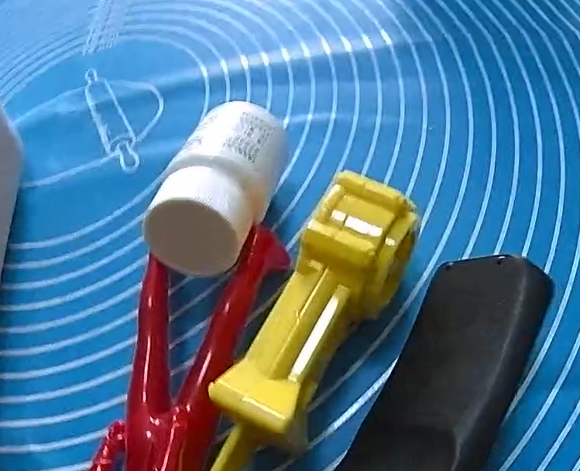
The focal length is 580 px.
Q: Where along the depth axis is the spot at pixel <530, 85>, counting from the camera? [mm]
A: about 250 millimeters
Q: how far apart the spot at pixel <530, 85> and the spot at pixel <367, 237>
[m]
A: about 0.144 meters
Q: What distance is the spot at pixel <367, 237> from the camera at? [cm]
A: about 16.3 centimeters
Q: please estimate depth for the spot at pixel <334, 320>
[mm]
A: about 163 millimeters
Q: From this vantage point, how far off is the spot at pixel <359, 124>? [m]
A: about 0.247 meters
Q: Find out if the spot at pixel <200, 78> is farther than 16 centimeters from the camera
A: yes
